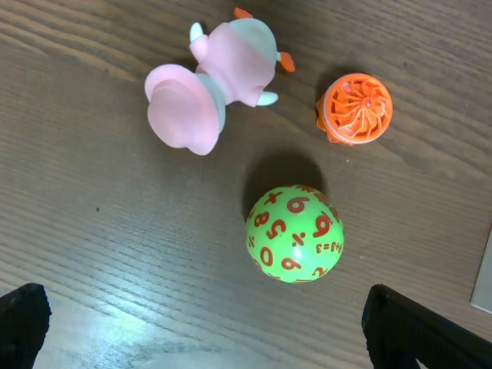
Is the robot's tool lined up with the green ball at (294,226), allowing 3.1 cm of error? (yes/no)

no

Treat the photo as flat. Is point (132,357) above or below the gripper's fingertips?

below

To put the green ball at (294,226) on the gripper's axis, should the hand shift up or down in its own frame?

down

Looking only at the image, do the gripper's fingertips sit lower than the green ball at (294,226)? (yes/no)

yes

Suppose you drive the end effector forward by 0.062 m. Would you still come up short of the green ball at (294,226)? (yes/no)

yes

